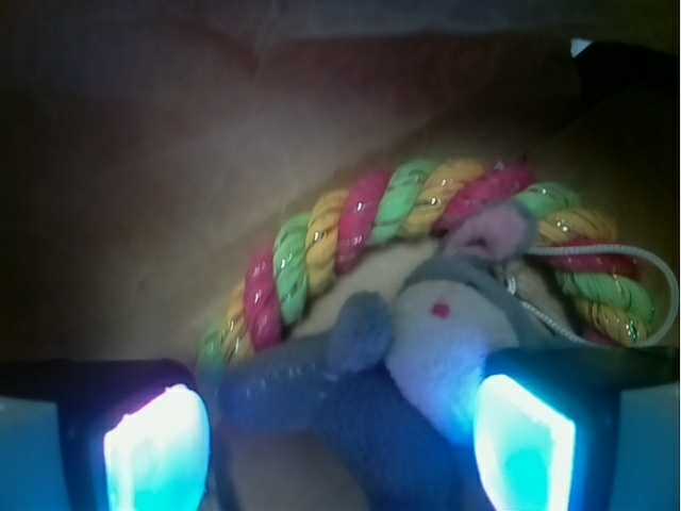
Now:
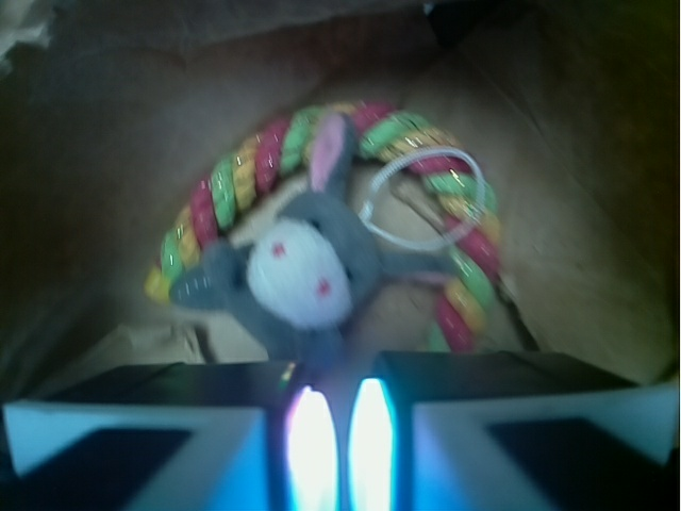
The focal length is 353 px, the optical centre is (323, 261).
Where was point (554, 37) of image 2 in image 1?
out of view
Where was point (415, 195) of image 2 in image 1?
[536, 292]
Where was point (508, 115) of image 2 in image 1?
[654, 199]
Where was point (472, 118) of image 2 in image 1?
[614, 198]
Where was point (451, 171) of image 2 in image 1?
[612, 273]
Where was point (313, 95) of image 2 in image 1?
[415, 140]
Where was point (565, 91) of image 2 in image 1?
out of view
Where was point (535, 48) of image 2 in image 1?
out of view
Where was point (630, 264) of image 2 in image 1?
out of view
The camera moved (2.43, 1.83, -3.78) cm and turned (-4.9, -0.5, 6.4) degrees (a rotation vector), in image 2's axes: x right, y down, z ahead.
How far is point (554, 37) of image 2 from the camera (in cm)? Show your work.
In image 1: out of view, so can't triangulate
Depth ≈ 11.0 cm
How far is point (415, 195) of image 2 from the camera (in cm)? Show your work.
In image 1: (536, 292)
Lens distortion: small
Corrected for the turn = (536, 292) rotated by (4.9, 0.5, -6.4) degrees = (540, 238)
Disparity in x = 540 - 415 = 125 px
Pixels from centre = 540 - 323 = 217 px
Depth = (focal length × move right - pixels from centre × move ahead) / disparity = (353 × 2.43 - 217 × (-3.78)) / 125 = (857.79 - (-820.26)) / 125 = 1678.05 / 125 = 13.4 cm
